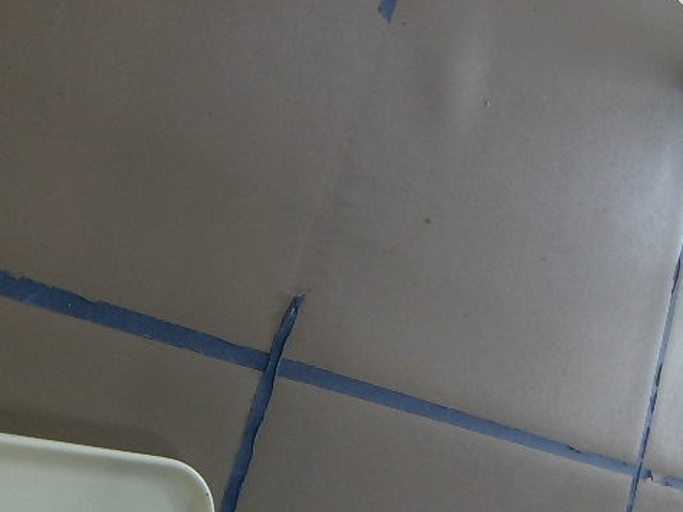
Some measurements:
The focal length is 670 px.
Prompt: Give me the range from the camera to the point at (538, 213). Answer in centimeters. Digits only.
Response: 48.1

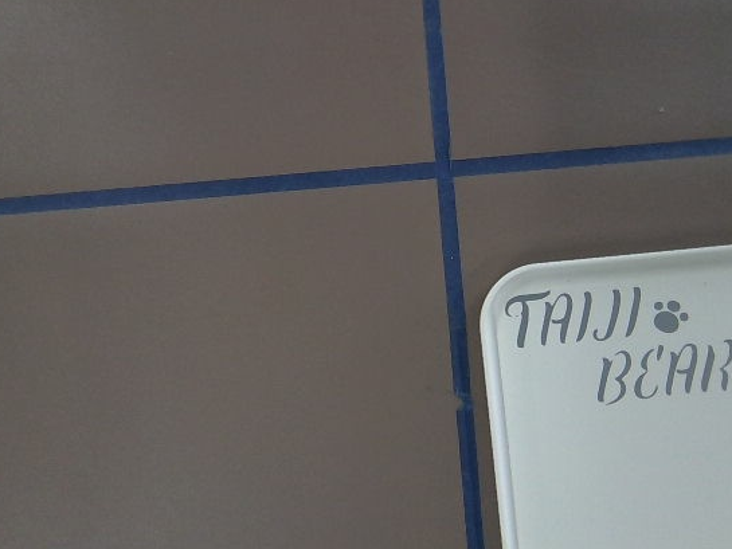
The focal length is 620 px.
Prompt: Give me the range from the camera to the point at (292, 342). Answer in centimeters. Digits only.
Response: 36.5

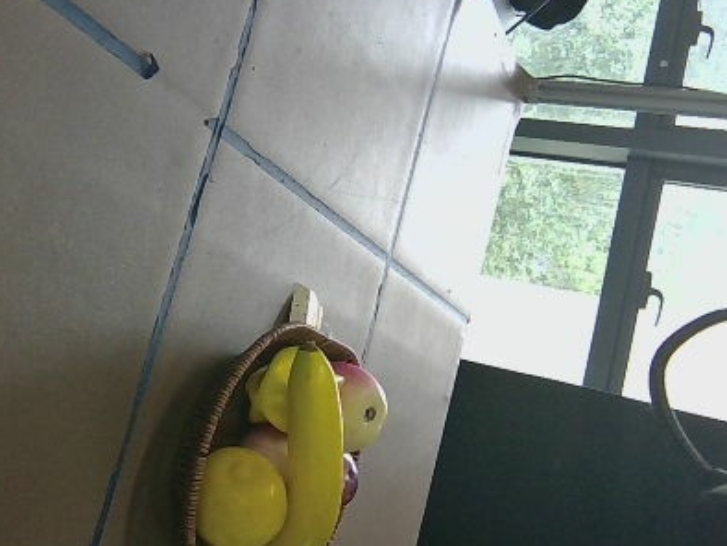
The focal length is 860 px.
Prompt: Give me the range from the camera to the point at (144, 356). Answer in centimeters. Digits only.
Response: 58.2

